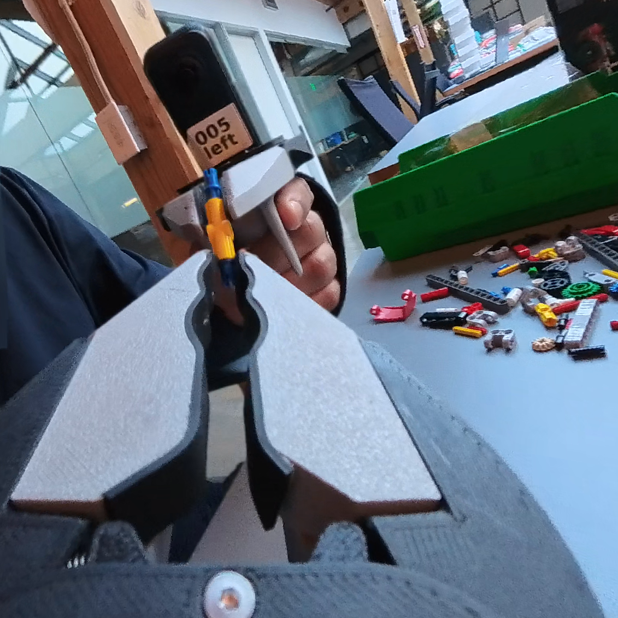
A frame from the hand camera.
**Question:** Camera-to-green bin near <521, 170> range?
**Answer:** 482 mm.

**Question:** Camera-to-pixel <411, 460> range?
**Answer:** 76 mm.

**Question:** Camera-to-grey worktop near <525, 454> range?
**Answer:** 242 mm.

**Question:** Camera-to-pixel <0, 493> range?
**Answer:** 58 mm.

